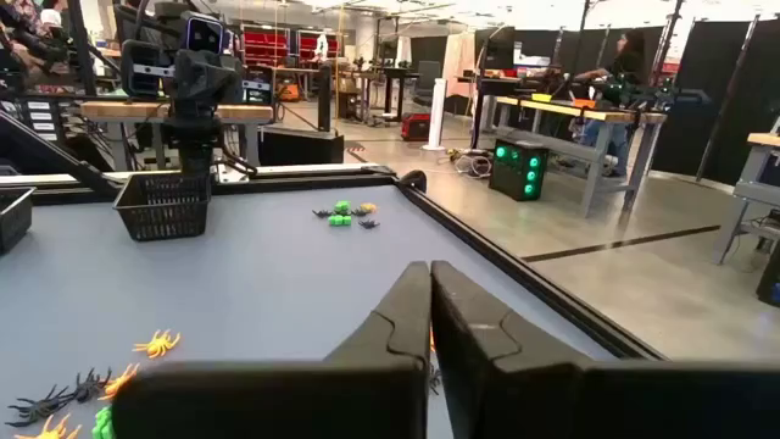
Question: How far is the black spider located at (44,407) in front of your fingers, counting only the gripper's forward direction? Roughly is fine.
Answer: 11 centimeters

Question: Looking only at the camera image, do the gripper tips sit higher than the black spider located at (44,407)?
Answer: yes

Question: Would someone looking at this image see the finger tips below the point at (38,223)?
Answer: yes

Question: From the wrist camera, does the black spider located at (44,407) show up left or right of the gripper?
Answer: left

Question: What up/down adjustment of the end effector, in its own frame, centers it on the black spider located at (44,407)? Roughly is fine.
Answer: 16 centimeters down

